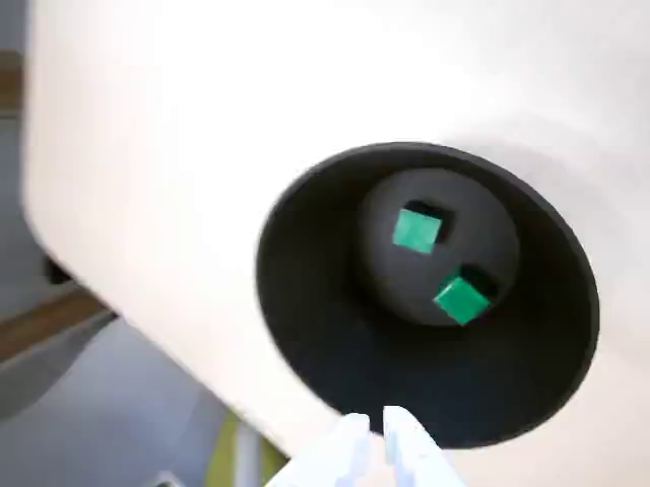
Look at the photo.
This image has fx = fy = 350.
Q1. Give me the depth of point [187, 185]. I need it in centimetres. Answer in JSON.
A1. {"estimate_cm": 25.0}

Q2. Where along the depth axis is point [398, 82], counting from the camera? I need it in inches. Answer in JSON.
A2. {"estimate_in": 6.9}

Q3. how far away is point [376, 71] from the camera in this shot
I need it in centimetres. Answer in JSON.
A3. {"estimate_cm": 17.7}

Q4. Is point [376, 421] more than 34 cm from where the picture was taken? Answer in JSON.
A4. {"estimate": false}

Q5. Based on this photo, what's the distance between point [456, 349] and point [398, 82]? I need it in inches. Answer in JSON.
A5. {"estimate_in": 5.7}

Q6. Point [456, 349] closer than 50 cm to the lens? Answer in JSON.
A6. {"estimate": true}

